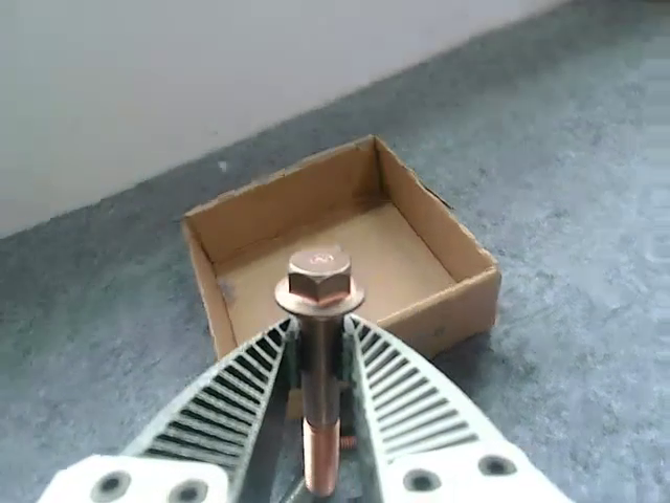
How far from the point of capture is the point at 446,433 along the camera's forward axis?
3.34 inches

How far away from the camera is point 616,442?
232mm

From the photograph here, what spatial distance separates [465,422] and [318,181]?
28.1cm

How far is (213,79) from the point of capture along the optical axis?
1.399ft

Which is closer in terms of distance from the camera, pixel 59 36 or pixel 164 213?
pixel 59 36

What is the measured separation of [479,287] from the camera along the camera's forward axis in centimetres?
25.0

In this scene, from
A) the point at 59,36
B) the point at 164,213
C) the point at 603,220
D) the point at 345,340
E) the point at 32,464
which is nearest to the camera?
the point at 345,340

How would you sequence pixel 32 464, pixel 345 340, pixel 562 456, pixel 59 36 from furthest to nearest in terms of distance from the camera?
1. pixel 59 36
2. pixel 32 464
3. pixel 562 456
4. pixel 345 340

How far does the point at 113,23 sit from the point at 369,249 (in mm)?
266

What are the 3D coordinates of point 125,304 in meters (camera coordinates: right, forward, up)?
(-0.159, 0.358, -0.039)

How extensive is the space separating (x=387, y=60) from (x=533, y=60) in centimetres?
14.6

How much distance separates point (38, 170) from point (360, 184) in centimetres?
28.7

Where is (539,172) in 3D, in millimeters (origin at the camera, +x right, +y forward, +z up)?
(159, 370, 62)

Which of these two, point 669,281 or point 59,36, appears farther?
point 59,36

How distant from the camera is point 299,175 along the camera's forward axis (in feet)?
1.125

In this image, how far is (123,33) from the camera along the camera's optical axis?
1.233 ft

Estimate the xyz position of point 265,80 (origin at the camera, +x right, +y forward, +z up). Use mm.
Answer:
(-66, 447, 162)

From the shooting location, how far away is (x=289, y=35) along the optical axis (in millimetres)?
428

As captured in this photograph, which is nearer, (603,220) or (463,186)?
(603,220)

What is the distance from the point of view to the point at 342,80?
47.9 cm

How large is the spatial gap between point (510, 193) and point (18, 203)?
427mm

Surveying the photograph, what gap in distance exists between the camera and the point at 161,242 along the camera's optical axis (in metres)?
0.399

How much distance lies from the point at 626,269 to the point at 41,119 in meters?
0.454
